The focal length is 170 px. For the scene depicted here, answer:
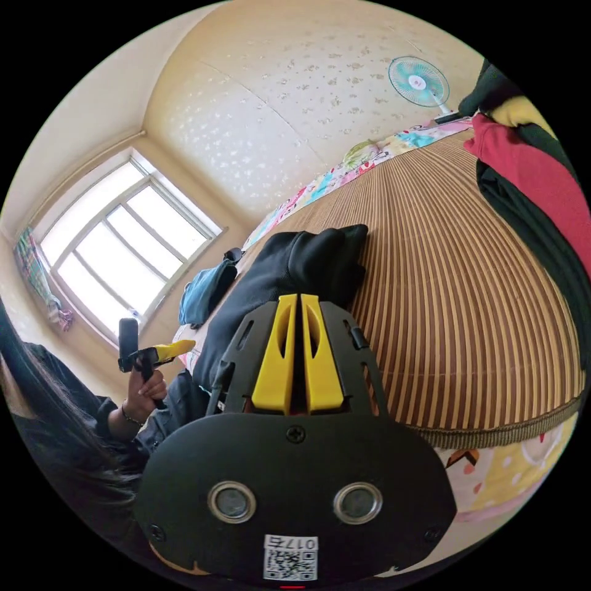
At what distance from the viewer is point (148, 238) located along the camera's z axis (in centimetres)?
144.8

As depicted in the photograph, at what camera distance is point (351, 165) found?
30.89 inches

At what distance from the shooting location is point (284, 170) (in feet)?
4.36

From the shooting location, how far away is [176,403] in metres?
0.43

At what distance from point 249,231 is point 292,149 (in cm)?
112.7

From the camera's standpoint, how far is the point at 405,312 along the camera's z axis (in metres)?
0.14

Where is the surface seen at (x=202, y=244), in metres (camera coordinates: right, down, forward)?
(-1.084, -0.656, 1.848)

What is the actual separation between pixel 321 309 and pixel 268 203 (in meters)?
1.91

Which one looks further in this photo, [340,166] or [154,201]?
[154,201]

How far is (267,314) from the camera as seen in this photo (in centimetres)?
9.9

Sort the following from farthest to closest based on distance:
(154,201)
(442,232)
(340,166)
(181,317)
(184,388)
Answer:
(154,201) → (340,166) → (181,317) → (184,388) → (442,232)

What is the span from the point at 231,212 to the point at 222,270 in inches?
61.87

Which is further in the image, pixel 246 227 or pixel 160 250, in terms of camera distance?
pixel 246 227

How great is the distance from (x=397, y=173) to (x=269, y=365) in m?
0.56

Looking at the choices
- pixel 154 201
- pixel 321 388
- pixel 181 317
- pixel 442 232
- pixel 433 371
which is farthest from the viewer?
pixel 154 201

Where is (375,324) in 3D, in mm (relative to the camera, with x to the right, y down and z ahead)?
(79, 25, 154)

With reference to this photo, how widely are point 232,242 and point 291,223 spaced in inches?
55.50

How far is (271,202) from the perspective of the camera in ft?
5.46

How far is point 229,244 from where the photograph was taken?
1.89m

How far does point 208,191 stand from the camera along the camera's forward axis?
174.4 centimetres

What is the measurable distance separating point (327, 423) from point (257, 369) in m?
0.04

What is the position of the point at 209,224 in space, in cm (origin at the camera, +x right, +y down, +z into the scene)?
(-100.1, -89.1, 181.8)

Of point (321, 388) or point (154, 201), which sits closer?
point (321, 388)
